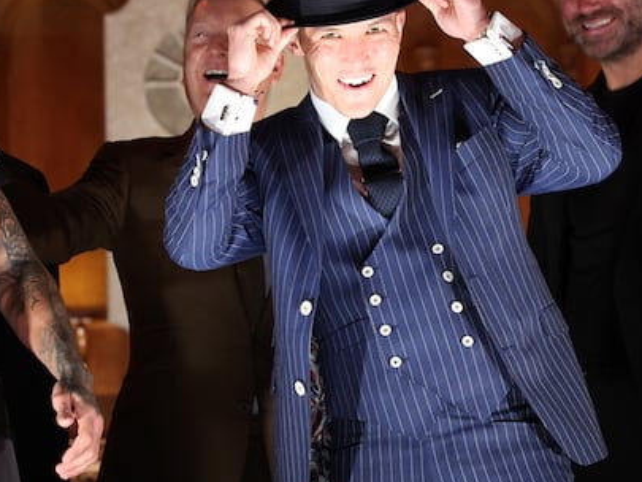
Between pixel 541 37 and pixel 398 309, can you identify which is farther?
pixel 541 37

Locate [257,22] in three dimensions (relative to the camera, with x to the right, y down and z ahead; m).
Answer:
(-0.10, -0.36, 2.42)

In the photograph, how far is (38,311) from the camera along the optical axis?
247cm

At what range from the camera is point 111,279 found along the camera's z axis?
6.38 metres

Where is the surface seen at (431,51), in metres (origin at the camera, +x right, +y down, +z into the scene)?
(0.50, -0.85, 6.60)

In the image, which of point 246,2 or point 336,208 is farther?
point 246,2

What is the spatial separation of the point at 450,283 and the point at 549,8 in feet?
15.0

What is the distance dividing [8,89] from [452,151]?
174 inches

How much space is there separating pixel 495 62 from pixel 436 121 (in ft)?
0.54

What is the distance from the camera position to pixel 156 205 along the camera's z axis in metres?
3.30

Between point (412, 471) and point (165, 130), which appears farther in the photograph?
point (165, 130)

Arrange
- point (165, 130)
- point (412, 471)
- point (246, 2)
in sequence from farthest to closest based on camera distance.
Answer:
point (165, 130) → point (246, 2) → point (412, 471)

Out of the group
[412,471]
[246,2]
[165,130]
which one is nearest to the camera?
[412,471]

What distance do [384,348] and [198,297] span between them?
944mm

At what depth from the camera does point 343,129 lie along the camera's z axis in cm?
256

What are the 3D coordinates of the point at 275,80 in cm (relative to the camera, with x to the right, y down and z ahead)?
(-9, -32, 292)

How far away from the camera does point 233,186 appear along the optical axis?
2.48m

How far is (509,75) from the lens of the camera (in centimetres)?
244

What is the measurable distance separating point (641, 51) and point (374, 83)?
1158 millimetres

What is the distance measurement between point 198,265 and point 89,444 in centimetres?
45

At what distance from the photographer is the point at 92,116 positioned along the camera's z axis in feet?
21.7

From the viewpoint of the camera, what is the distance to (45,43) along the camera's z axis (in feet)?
21.8

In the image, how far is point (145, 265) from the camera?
10.7ft
